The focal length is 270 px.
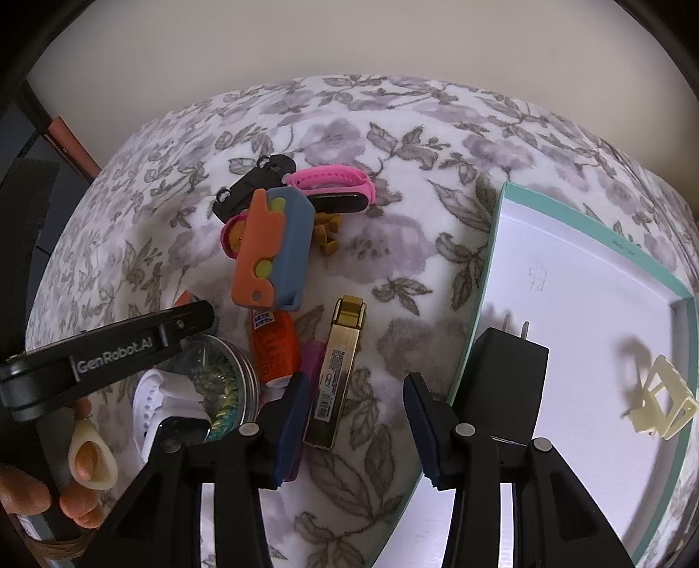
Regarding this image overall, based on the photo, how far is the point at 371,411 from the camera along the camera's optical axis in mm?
140

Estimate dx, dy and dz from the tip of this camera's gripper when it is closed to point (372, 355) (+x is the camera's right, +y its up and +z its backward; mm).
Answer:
(9, 10, -21)

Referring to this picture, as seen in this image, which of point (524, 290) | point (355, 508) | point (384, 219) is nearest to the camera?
point (355, 508)

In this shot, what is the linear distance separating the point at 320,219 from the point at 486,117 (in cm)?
22.5

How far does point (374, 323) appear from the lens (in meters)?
0.16

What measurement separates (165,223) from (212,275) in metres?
0.11

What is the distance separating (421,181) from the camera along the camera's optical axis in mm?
186

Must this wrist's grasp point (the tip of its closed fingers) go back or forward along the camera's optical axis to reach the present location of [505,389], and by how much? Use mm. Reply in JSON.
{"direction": "back", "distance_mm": 25}

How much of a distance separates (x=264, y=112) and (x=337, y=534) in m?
0.43

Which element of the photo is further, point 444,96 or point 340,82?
point 340,82

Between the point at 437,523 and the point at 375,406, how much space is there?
0.264ft

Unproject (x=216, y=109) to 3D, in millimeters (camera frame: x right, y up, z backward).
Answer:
(-236, 341, -320)

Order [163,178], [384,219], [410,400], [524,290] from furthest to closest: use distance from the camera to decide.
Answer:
[163,178]
[384,219]
[524,290]
[410,400]

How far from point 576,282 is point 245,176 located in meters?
0.26

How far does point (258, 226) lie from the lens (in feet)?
0.44

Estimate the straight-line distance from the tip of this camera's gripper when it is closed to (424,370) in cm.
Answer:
4.0

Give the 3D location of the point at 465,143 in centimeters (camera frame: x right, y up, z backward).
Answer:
(10.1, 14.9, -19.6)

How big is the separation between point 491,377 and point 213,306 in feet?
0.60

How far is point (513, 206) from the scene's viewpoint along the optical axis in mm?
154

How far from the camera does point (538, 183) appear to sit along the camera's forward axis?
172mm

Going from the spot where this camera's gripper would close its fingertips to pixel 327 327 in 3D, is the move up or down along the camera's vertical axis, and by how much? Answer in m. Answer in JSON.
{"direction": "up", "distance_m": 0.025}

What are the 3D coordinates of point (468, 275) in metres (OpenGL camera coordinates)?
(0.071, 0.020, -0.157)

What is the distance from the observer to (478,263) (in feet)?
0.52

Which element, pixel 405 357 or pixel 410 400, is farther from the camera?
pixel 405 357

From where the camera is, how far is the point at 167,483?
0.05 metres

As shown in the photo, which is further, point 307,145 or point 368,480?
point 307,145

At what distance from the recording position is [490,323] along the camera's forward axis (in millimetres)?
142
